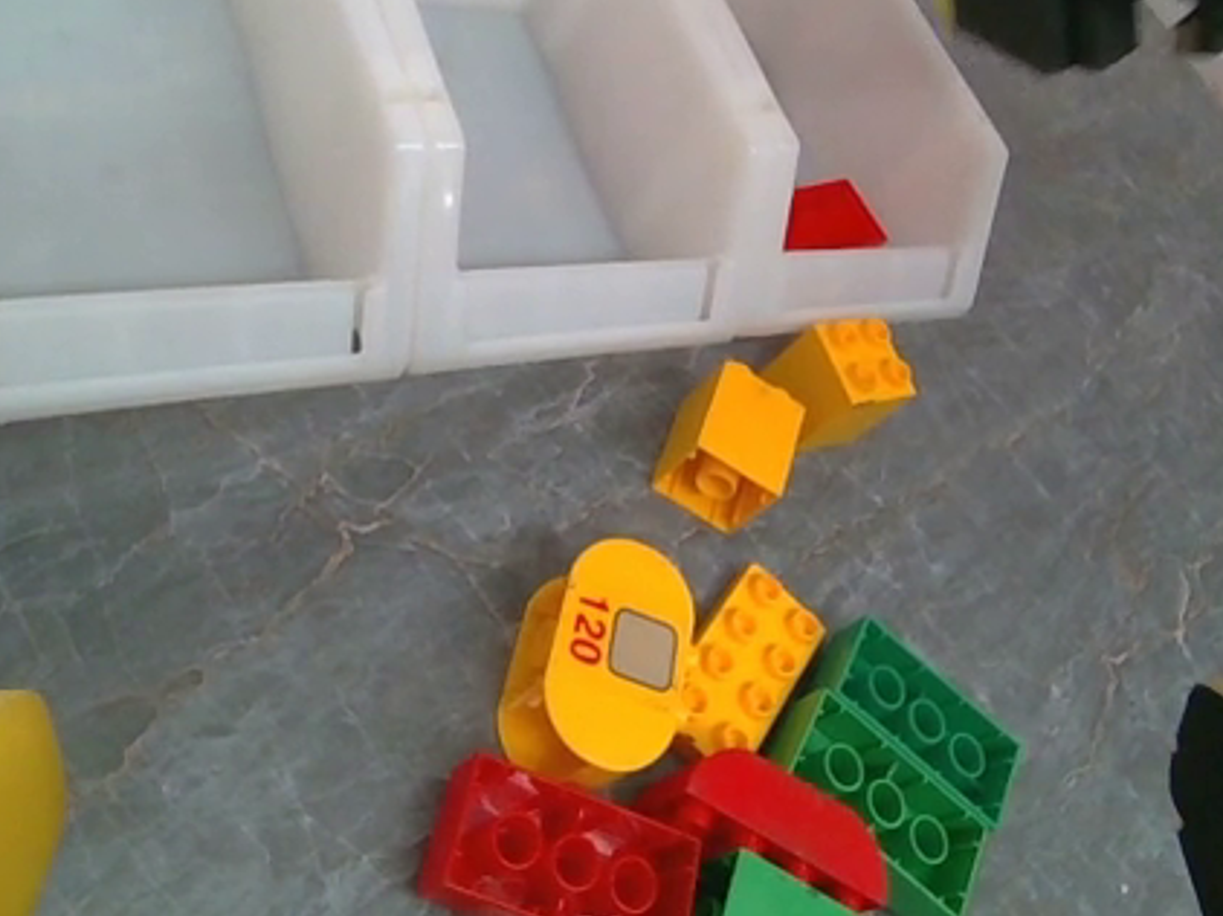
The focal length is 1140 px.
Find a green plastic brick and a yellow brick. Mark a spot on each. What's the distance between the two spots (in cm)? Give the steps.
Green plastic brick: at (824, 740), depth ≈ 32.7 cm
Yellow brick: at (844, 369), depth ≈ 38.5 cm
Offset across the image ≈ 10.6 cm
Depth offset = 38.5 - 32.7 = 5.8 cm
Total distance = sqrt(offset across the image^2 + depth offset^2) = sqrt(10.6^2 + 5.8^2) = 12.1 cm
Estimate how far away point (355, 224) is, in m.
0.32
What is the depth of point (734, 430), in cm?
35.8
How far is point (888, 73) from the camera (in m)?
0.46
